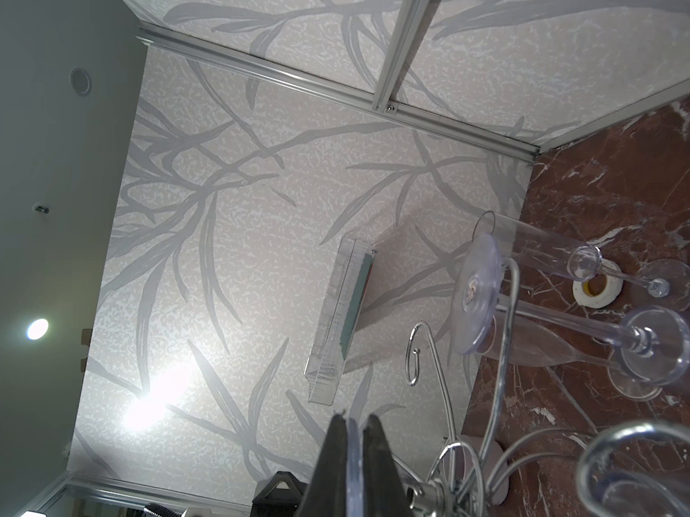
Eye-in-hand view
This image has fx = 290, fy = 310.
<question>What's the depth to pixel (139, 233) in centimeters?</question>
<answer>About 71.5 centimetres</answer>
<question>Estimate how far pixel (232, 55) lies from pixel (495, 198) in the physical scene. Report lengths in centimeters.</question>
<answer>About 70.8 centimetres</answer>
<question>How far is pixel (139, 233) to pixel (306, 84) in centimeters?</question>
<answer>About 52.2 centimetres</answer>
